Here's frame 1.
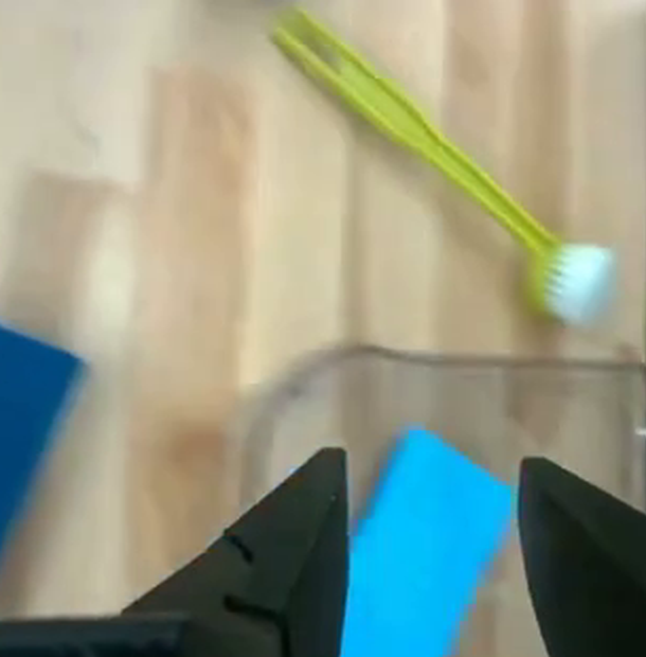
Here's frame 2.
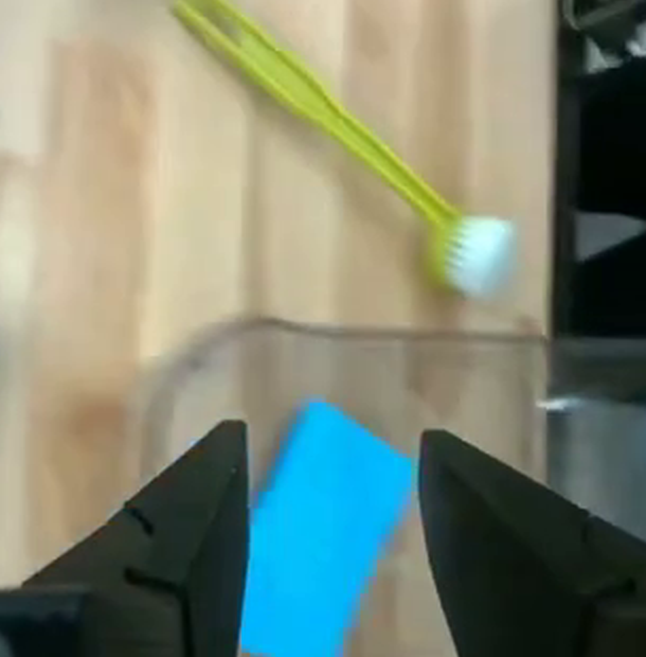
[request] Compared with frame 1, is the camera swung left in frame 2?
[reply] no
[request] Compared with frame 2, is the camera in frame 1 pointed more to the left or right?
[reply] left
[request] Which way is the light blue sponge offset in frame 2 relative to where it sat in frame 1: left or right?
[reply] left
